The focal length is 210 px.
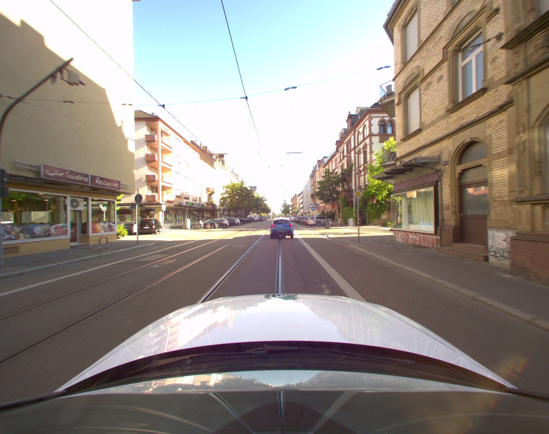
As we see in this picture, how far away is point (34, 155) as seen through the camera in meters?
8.79

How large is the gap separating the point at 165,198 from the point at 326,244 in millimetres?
27034

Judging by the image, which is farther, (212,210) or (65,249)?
(212,210)

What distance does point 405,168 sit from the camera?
1031 cm

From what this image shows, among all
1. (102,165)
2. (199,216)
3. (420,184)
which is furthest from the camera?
(199,216)

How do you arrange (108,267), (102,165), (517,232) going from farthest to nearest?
(102,165) > (108,267) > (517,232)

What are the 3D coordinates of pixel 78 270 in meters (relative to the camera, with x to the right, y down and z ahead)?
(-6.51, 1.75, 6.68)

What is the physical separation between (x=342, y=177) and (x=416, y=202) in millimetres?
28442

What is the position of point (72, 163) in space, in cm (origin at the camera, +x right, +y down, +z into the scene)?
(-1038, -260, 1038)

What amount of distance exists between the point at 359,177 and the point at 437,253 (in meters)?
27.2

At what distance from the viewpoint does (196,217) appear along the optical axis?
140 ft

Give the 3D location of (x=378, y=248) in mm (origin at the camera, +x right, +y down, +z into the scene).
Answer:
(4599, 1468, 9418)

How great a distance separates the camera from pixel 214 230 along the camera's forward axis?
2710cm

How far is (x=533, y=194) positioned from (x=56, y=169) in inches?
652

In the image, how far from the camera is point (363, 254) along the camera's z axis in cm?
831

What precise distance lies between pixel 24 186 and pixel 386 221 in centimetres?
3016

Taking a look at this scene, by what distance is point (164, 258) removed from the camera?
26.6ft

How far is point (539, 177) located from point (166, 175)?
36779mm

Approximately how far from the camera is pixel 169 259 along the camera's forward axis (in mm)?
7807

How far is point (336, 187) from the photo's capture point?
4525 centimetres

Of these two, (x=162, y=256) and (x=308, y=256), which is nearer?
(x=308, y=256)

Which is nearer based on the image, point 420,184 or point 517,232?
point 517,232

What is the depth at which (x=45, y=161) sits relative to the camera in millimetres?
9161
